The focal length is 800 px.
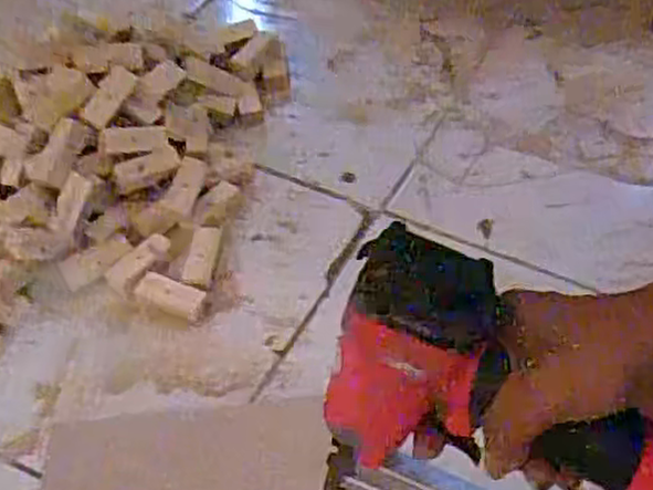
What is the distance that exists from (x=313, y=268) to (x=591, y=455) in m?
0.323

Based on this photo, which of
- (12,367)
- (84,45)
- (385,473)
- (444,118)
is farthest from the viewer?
(444,118)

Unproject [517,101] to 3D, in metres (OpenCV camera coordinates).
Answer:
(0.185, -0.139, 0.754)

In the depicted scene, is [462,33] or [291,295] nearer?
[291,295]

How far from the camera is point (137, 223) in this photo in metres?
0.653

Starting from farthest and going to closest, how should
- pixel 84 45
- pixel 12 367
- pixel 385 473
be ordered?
pixel 84 45, pixel 12 367, pixel 385 473

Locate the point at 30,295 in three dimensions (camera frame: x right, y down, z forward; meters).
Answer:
(-0.215, 0.037, 0.633)

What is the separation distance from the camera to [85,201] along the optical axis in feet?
2.137

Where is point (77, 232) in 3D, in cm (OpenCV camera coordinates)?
(-18.6, -1.0, 65.0)

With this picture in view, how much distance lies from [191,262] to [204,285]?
23 mm

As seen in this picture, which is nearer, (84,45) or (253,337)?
(253,337)

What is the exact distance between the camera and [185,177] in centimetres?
67.9

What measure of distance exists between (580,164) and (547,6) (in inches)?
9.57

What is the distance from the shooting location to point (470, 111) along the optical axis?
752mm

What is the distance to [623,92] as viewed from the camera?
0.752 metres

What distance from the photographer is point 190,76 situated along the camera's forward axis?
0.716 meters

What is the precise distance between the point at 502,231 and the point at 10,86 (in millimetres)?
413

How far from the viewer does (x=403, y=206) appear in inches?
27.06

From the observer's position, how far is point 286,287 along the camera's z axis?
636mm

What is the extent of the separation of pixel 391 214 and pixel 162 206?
0.607 feet

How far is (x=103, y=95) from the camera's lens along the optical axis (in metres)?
0.671

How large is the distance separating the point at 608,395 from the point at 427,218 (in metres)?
0.331

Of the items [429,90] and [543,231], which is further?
[429,90]
